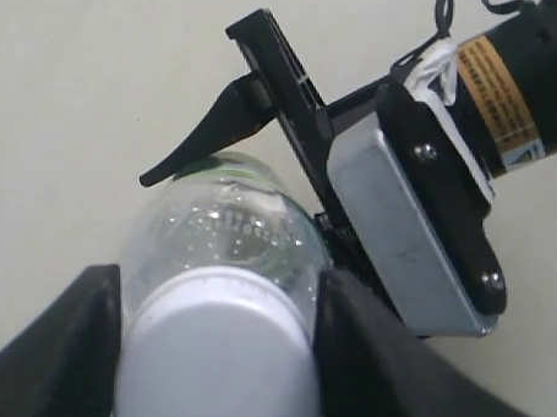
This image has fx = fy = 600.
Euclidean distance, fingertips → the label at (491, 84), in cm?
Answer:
That's about 16.8 centimetres.
